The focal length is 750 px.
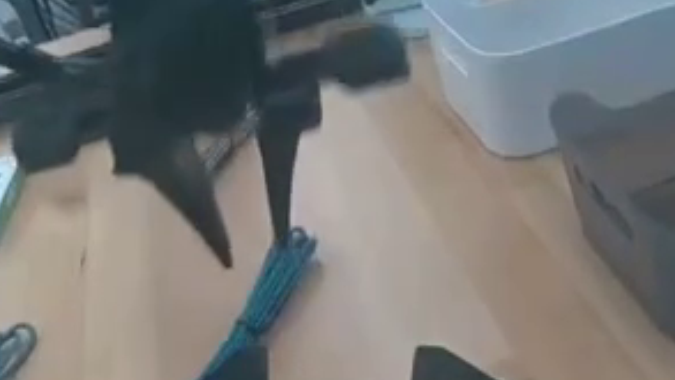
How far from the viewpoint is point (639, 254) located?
37.8 centimetres

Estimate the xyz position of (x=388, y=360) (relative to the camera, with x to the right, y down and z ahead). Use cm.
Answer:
(2.7, 9.4, 41.1)

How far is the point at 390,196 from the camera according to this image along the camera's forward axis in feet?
1.712

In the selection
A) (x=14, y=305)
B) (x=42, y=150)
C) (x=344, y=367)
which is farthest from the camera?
(x=14, y=305)

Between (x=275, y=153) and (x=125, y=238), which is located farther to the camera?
(x=125, y=238)

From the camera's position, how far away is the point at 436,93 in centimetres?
62.5

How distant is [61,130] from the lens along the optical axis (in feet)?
1.095

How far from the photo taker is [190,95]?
11.05 inches

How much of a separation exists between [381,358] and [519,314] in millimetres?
81

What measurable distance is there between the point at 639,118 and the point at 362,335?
195 millimetres

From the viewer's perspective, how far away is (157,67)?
27.4cm

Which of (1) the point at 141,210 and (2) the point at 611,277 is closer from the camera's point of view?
(2) the point at 611,277

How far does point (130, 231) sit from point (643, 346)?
350 millimetres

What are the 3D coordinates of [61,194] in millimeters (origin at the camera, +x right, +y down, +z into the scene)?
(-232, 3, 611)

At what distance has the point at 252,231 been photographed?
0.518 metres

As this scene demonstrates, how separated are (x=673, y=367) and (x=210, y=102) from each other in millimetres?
263

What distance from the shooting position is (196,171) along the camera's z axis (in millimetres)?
351

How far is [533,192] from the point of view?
501 mm

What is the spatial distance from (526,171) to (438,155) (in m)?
0.064

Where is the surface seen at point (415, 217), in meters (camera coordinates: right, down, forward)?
(0.050, 0.019, 0.499)

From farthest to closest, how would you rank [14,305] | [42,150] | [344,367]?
[14,305] > [344,367] > [42,150]

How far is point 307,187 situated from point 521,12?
22.3 cm
